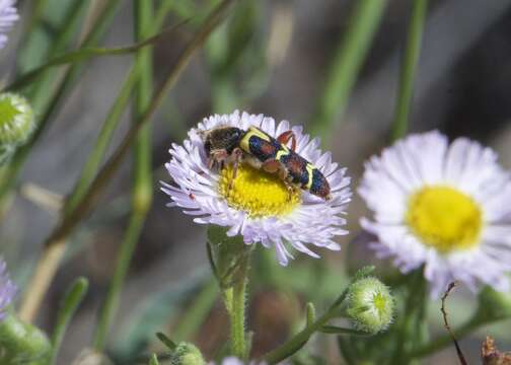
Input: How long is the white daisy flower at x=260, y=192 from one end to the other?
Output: 1.6 centimetres
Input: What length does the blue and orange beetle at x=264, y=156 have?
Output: 1.1 centimetres
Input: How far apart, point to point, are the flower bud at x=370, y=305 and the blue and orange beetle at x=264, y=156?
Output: 1.7 centimetres
